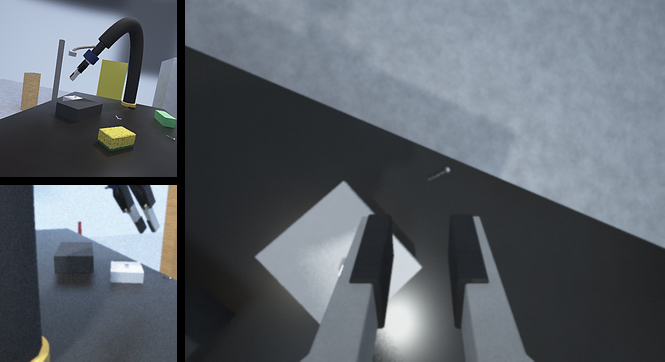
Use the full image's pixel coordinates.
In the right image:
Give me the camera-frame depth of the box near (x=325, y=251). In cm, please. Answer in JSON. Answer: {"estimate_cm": 19.5}
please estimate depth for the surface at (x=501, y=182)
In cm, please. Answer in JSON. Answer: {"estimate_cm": 25.3}
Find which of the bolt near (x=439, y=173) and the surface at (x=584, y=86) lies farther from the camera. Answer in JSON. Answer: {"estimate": "surface at (x=584, y=86)"}
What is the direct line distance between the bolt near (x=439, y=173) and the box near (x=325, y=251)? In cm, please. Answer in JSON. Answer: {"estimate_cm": 10.7}
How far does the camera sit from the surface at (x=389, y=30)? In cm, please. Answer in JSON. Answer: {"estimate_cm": 103.5}
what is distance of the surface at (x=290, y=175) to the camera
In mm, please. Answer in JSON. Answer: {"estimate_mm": 220}
